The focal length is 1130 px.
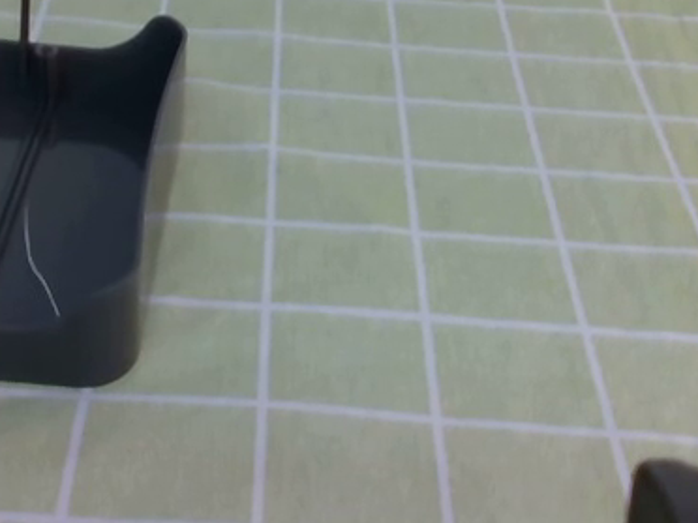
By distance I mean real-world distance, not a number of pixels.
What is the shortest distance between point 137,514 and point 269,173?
6.14 inches

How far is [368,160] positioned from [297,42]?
0.278 feet

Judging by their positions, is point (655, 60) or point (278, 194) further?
point (655, 60)

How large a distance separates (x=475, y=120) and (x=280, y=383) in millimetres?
169

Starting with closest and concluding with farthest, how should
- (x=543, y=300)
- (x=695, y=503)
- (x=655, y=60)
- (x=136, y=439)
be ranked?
(x=695, y=503) < (x=136, y=439) < (x=543, y=300) < (x=655, y=60)

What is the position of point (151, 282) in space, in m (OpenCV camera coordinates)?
(-0.065, 0.007, 0.368)

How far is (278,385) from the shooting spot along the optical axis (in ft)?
1.129

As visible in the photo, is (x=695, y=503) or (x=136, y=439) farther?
(x=136, y=439)

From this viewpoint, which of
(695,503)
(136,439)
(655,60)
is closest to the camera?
(695,503)

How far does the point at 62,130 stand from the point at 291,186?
0.289 feet

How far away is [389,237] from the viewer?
1.322 ft

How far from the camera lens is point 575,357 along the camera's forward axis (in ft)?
1.224

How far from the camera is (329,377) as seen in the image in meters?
0.350

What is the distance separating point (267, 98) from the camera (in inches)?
17.96

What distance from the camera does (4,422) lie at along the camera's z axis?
12.52 inches

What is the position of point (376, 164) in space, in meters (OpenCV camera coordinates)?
(0.010, -0.037, 0.434)

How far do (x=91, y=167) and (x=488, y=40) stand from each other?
19.9cm

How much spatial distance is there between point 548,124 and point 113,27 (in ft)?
0.613

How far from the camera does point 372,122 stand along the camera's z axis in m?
0.454

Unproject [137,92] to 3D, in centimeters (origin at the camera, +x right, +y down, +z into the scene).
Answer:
(-7.8, -6.3, 41.6)

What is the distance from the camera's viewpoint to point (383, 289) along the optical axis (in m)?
0.383

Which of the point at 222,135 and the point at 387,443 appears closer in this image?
the point at 387,443

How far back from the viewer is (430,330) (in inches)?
14.64
